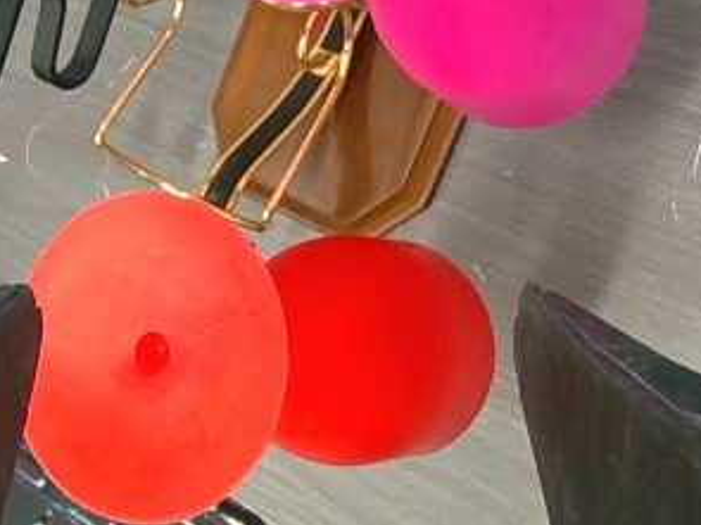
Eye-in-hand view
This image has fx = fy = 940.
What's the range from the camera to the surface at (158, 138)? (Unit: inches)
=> About 21.4 in.
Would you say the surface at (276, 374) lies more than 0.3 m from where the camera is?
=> no
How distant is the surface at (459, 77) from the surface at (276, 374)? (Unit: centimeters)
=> Somewhere around 13.0 cm.
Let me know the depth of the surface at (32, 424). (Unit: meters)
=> That's 0.221 m.
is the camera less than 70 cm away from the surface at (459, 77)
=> yes
